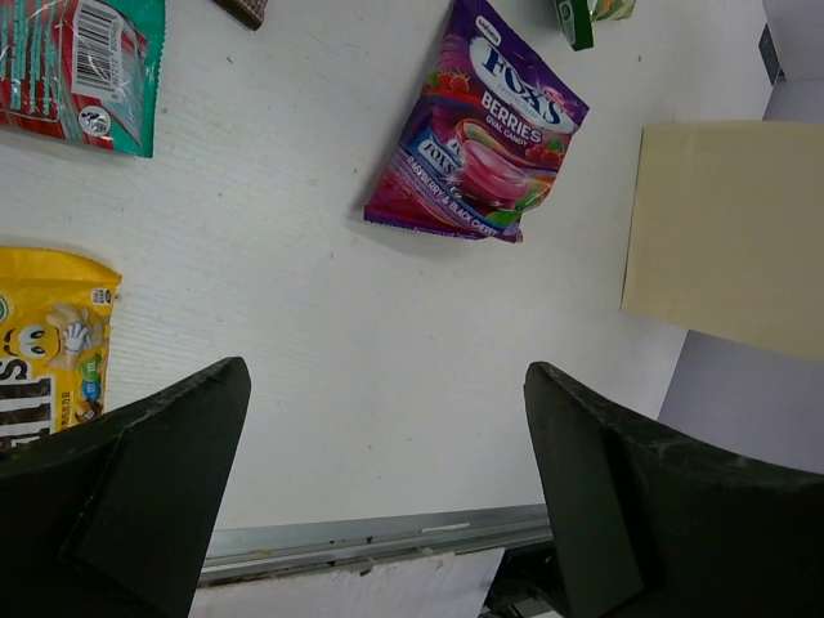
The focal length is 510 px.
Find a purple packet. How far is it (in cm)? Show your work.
Location: (493, 122)
Edge pixels: (415, 106), (559, 168)
Size in pixels = sqrt((559 - 415)**2 + (168 - 106)**2) = 157 px
Physical size ~ 10.6 cm
Distance = focal length * physical size / size in pixels = 510 * 10.6 / 157 = 34.4 cm
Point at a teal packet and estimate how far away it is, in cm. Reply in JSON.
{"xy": [79, 58], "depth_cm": 19.8}
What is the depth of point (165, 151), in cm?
24.7
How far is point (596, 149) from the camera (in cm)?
49.0
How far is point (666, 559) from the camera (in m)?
0.07
